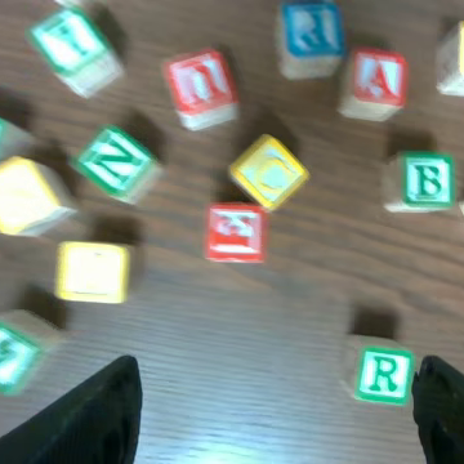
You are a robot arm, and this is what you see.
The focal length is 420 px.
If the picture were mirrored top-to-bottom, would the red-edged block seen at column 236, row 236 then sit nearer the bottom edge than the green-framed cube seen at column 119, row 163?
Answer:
No
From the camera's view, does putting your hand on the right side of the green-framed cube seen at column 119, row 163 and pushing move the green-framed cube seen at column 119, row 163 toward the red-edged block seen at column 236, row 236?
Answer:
No
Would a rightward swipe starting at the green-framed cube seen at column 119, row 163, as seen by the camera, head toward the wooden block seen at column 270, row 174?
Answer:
Yes
